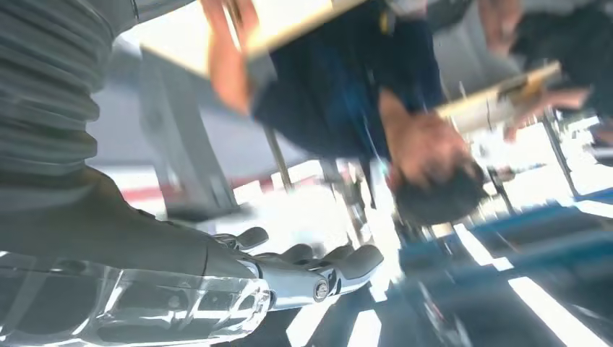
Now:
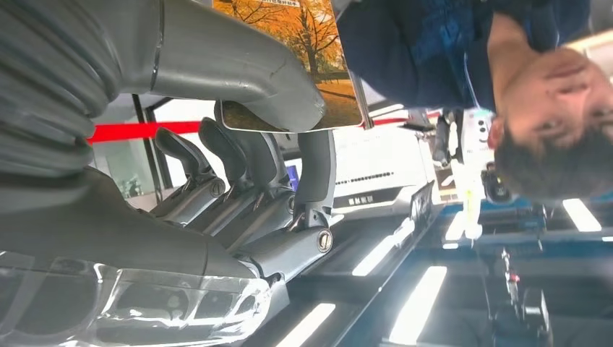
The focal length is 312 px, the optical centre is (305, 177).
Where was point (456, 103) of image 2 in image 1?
[363, 154]
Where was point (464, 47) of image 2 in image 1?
[363, 111]
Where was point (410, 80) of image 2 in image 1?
[326, 137]
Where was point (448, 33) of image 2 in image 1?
[350, 101]
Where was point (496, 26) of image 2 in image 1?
[382, 96]
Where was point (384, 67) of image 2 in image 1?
[303, 128]
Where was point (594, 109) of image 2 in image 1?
[454, 152]
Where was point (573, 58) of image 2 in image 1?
[435, 118]
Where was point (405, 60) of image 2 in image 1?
[319, 122]
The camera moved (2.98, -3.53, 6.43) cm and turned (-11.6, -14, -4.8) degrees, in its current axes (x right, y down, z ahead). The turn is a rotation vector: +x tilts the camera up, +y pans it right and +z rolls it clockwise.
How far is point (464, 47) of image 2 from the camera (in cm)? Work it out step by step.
In image 1: (363, 111)
Lens distortion: small
Without the rotation = (363, 111) rotated by (11.6, 14, 4.8) degrees = (464, 41)
Parallax in y = 41 - 47 = -6 px, too small to triangulate
Estimated depth ~ 55.0 cm
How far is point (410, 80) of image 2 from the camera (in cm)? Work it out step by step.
In image 1: (326, 137)
Lens distortion: small
Without the rotation = (326, 137) rotated by (11.6, 14, 4.8) degrees = (415, 72)
Parallax in y = 72 - 80 = -8 px, too small to triangulate
Estimated depth ~ 56.1 cm
